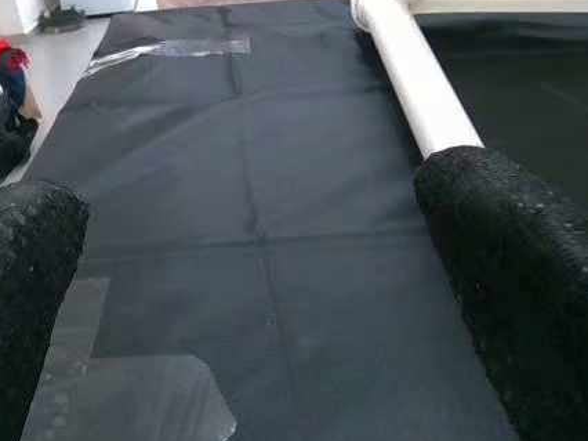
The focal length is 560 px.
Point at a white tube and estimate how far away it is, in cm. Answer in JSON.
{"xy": [438, 119], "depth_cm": 31.7}
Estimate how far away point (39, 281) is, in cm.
7.9
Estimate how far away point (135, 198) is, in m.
0.325
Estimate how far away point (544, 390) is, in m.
0.068
